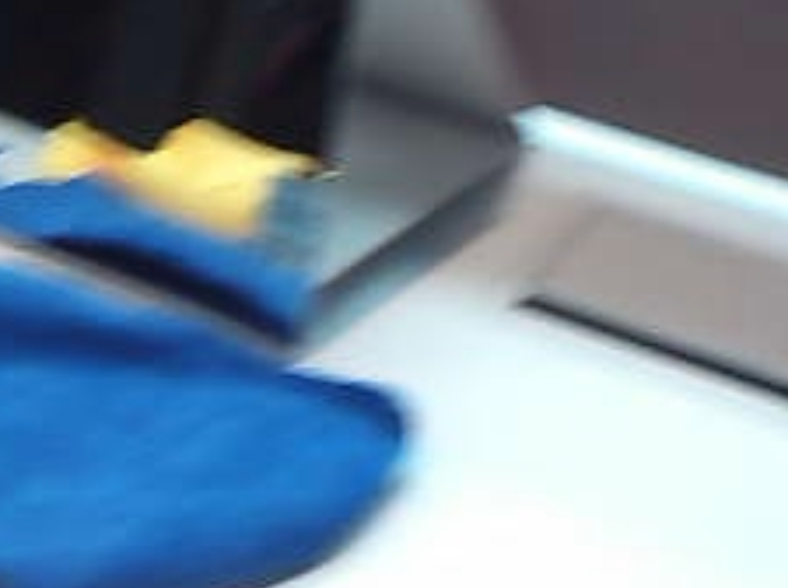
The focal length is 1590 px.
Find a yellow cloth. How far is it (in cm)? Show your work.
Location: (208, 173)
Edge pixels: (163, 208), (191, 122)
Apparent size = √((191 - 163)² + (208 - 122)²) = 90 px
Real size ≈ 3.8 cm
Distance from the camera = focal length · real size / apparent size = 1590 · 3.8 / 90 = 67.1 cm
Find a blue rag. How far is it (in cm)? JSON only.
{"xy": [61, 453], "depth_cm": 55.6}
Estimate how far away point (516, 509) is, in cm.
56.1
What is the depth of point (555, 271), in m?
0.688
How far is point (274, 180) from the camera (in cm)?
61.5
